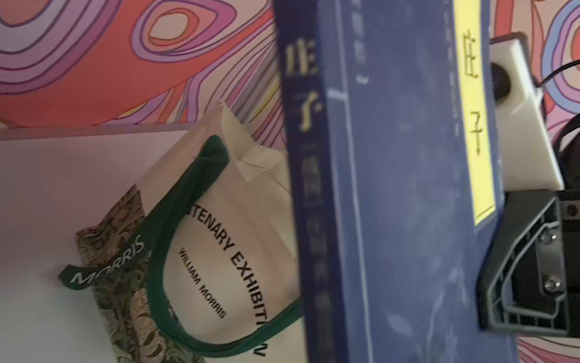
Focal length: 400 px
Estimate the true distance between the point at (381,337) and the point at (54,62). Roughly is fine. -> About 67 cm
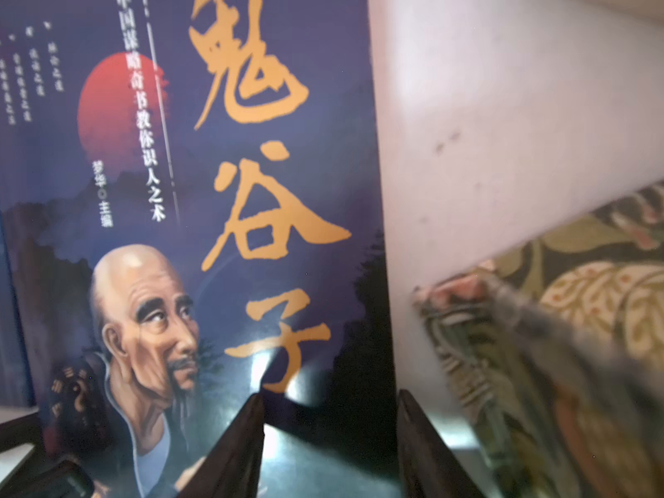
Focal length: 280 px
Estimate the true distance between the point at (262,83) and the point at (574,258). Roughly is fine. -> About 10 cm
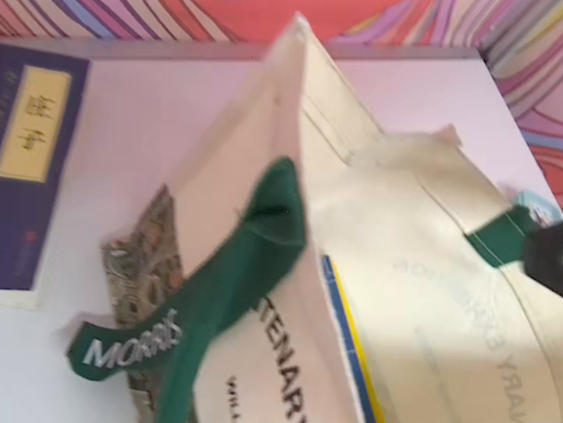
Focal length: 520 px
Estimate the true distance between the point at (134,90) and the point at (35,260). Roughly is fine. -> About 19 cm
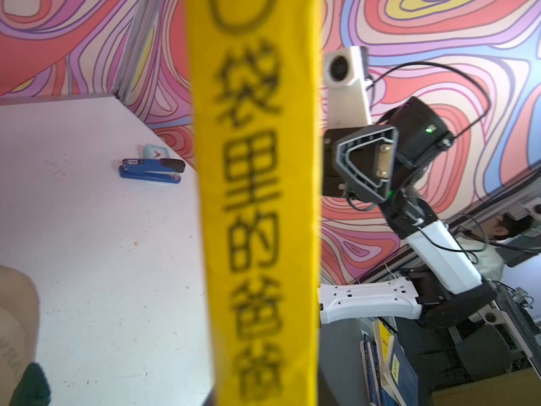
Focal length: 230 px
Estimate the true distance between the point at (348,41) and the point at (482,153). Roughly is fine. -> About 42 cm
